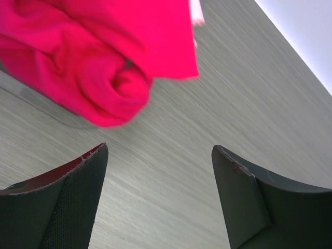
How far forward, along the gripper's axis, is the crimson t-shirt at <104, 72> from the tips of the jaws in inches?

3.5

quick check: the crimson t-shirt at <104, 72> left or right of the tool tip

left

